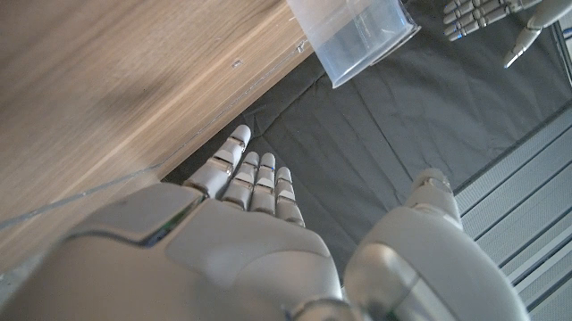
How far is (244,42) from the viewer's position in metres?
0.226

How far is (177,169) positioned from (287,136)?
43.6cm

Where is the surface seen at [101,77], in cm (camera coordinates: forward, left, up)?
(12.1, 11.5, 5.1)

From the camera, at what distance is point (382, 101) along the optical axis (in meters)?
0.795

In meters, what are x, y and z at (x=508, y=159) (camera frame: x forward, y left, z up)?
(0.901, -0.995, 0.035)

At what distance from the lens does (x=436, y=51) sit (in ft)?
2.547

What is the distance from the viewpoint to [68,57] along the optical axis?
9.7cm

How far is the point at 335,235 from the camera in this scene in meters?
0.911

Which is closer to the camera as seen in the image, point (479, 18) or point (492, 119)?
point (479, 18)

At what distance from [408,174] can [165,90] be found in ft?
3.126

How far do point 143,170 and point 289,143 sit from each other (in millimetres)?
493

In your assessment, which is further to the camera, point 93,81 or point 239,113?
point 239,113

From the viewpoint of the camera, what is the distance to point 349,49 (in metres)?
0.163

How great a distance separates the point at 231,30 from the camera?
0.608 ft

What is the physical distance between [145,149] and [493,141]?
1285 mm

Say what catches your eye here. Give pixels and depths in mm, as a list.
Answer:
- measuring cup (353,37): 157 mm

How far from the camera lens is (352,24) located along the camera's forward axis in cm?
15.4

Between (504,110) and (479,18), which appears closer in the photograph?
(479,18)
